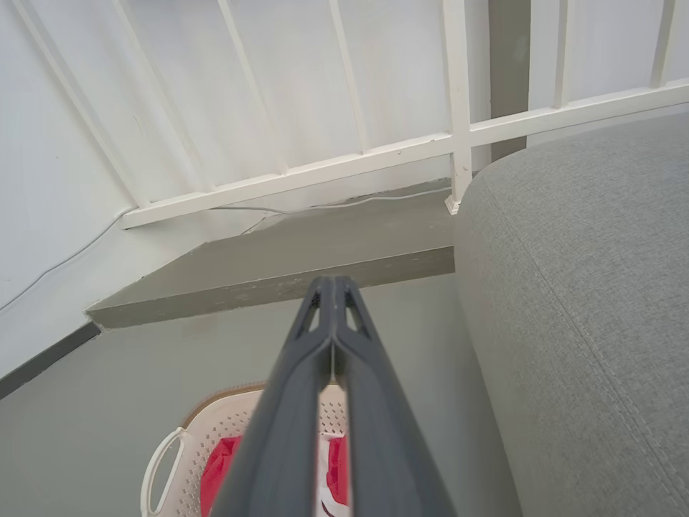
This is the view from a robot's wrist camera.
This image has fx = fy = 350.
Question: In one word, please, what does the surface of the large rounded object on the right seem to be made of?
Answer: Fabric

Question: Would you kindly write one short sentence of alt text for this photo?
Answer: A gripper points toward a pale basket holding red items on a grey floor, beside a grey upholstered piece of furniture and a white railing.

Question: What's the camera's distance to the basket at (198,446), in mm? Digits only.
Answer: 484

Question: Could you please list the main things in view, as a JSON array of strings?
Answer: ["perforated basket", "red items", "white railing", "grey upholstered furniture", "grey step", "white cable", "grey floor", "white wall", "gripper"]

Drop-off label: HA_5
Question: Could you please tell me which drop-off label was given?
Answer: The label is HA_5.

